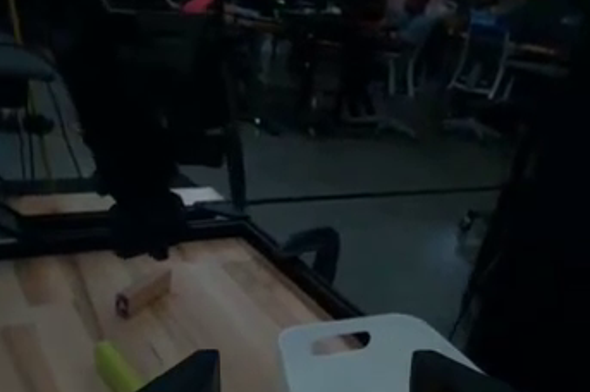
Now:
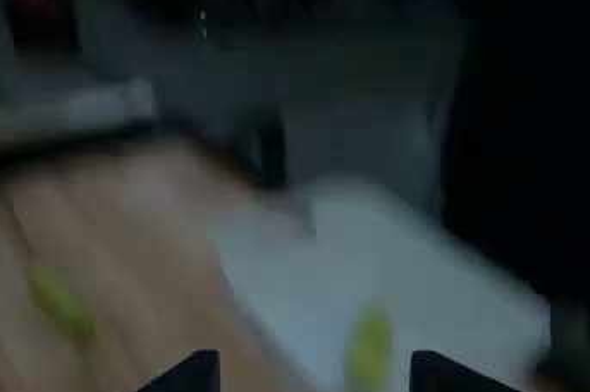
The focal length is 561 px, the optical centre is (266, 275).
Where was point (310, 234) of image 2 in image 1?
[363, 352]
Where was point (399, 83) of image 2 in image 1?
[439, 207]
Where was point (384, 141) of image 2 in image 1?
[419, 261]
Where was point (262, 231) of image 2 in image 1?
[321, 343]
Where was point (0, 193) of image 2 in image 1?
[77, 267]
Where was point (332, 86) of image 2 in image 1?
[374, 202]
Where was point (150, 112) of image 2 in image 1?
[218, 212]
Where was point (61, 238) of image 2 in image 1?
[127, 318]
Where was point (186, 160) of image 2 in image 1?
[247, 262]
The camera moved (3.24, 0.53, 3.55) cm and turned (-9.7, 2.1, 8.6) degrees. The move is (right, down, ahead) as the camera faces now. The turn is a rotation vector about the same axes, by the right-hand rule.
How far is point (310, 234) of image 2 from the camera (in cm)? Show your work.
In image 1: (363, 352)
Lens distortion: small
Without the rotation = (363, 352) rotated by (9.7, -2.1, -8.6) degrees = (345, 243)
Disparity in x = 345 - 310 = 35 px
Pixels from centre = 345 - 266 = 79 px
Depth = (focal length · move right - pixels from centre · move ahead) / disparity = (561 · 3.24 - 79 · 3.55) / 35 = (1817.64 - 280.45) / 35 = 1537.19 / 35 = 43.9 cm
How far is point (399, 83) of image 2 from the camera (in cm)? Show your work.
In image 1: (439, 207)
Lens distortion: small
Without the rotation = (439, 207) rotated by (9.7, -2.1, -8.6) degrees = (403, 84)
Disparity in x = 403 - 399 = 4 px, too small to triangulate
Depth ≈ 346.1 cm
